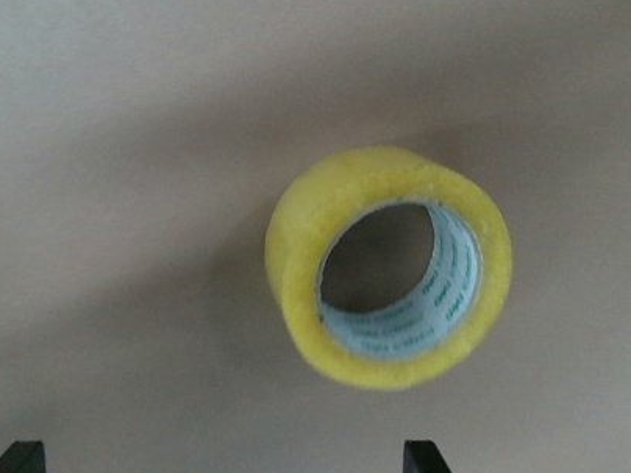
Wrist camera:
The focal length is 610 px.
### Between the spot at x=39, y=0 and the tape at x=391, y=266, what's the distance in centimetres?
21.2 cm

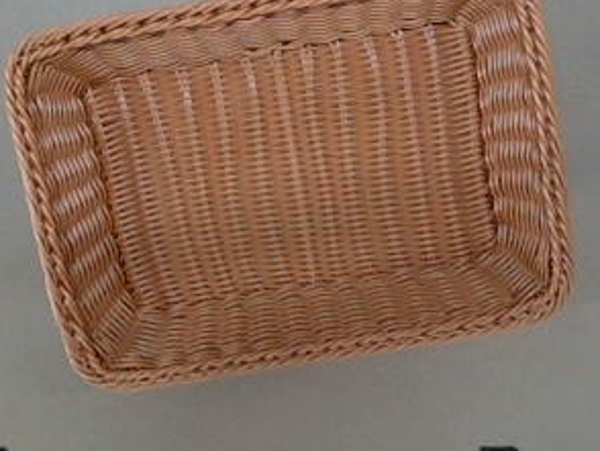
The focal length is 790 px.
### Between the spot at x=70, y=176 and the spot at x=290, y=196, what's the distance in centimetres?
15.3 cm

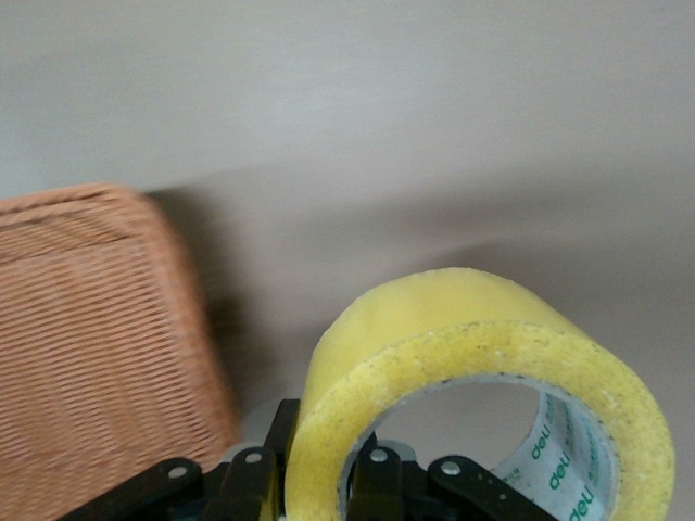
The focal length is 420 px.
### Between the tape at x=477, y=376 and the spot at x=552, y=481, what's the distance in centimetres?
7.6 cm

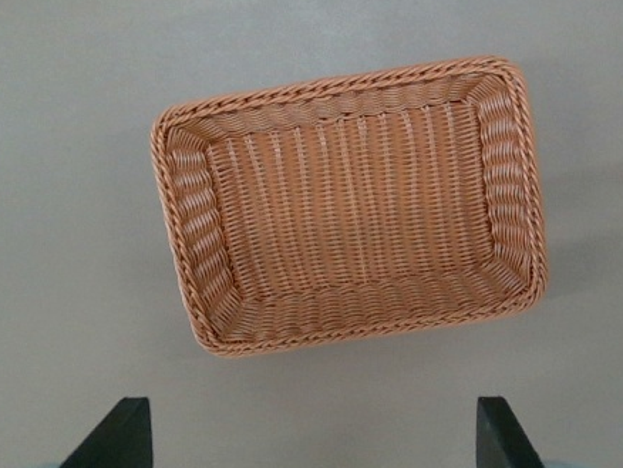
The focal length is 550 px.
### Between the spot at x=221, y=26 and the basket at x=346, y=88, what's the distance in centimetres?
15.1 cm

